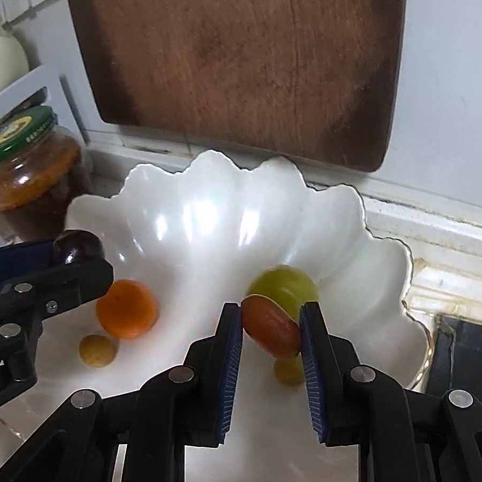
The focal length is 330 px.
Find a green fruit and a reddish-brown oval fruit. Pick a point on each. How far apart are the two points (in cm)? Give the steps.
Green fruit: pixel (287, 286), depth ≈ 19.5 cm
Reddish-brown oval fruit: pixel (272, 329), depth ≈ 11.1 cm
Gap across the image ≈ 0.9 cm
Depth gap = 19.5 − 11.1 = 8.4 cm
Straight-line distance = √(gap across the image² + depth gap²) = √(0.9² + 8.4²) = 8.4 cm
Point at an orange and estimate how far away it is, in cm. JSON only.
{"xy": [127, 310], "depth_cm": 20.9}
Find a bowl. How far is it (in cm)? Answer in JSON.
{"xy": [195, 233], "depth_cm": 27.4}
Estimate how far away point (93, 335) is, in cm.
20.5
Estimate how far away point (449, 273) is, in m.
0.248
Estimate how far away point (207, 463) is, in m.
0.159
